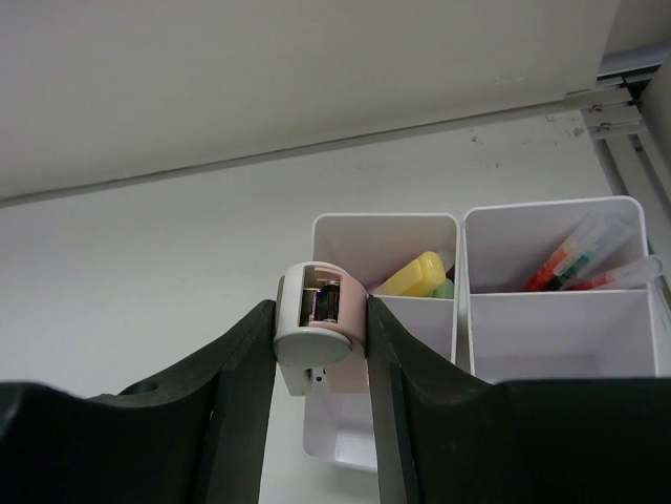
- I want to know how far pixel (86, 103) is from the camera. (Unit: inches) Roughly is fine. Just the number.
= 20
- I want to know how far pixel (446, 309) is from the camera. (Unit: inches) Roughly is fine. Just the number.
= 10
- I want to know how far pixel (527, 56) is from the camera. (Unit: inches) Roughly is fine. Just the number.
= 17
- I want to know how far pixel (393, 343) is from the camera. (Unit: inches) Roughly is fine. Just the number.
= 4
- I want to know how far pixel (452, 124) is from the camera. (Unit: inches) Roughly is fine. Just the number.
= 19
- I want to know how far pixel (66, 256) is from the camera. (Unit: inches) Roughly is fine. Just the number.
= 21
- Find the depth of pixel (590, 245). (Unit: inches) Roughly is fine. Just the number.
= 10
